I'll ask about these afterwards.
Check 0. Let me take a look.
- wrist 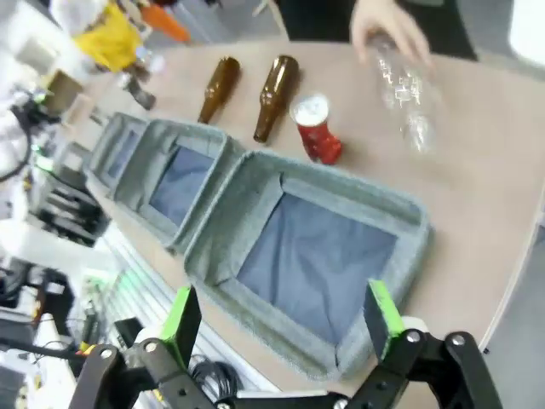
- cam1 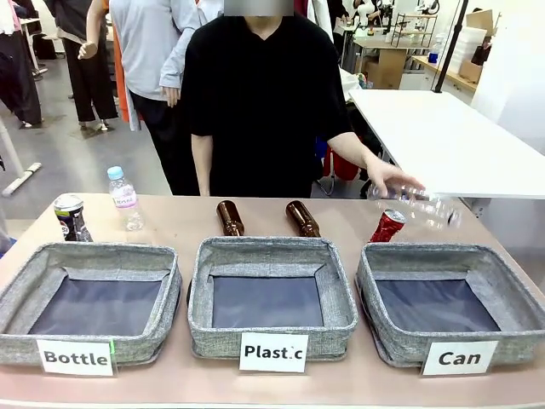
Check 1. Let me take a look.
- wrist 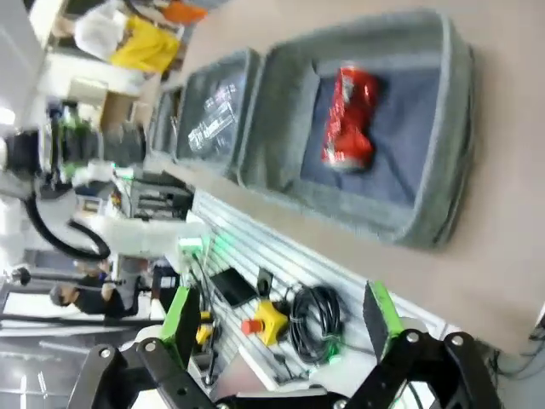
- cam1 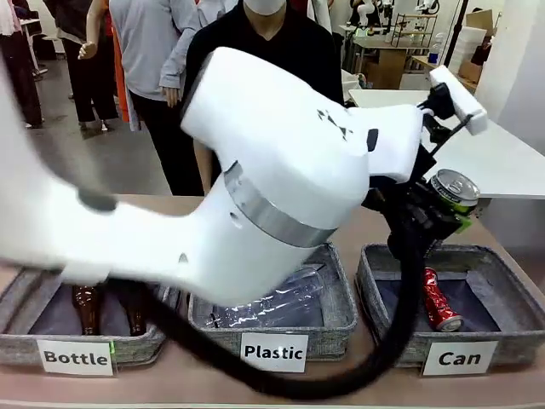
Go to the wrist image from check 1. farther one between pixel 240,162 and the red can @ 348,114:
Pixel 240,162
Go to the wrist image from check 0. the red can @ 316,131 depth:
15.4 in
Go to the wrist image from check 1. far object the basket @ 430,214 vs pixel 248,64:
Pixel 248,64
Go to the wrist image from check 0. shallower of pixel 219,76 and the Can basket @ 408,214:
The Can basket @ 408,214
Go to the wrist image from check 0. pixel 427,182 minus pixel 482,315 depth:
3.8 in
